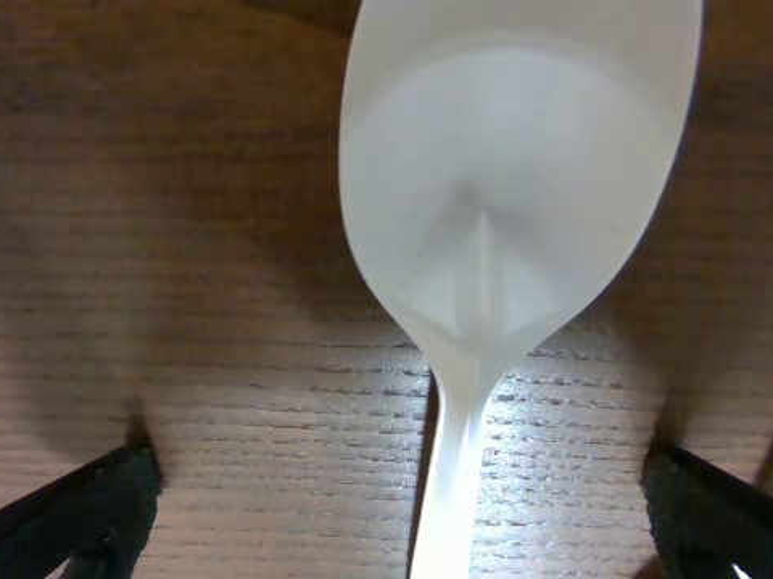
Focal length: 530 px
The lateral and vertical move bringing the gripper in line with the white spoon at (514, 106) is 1 cm to the right and 6 cm up.
